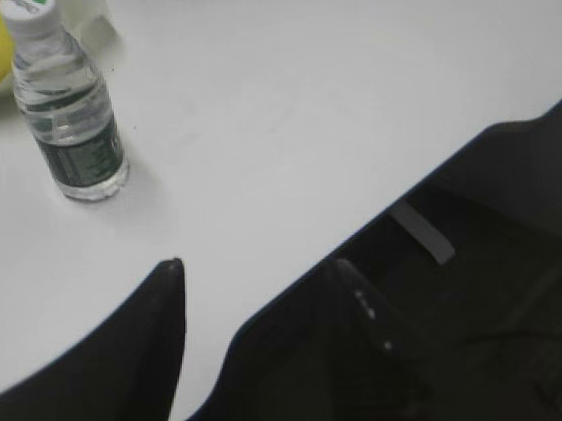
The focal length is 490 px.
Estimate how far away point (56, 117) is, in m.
0.313
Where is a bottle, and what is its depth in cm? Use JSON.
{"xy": [63, 100], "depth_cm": 30.7}
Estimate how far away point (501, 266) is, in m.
1.237
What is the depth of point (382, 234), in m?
1.242
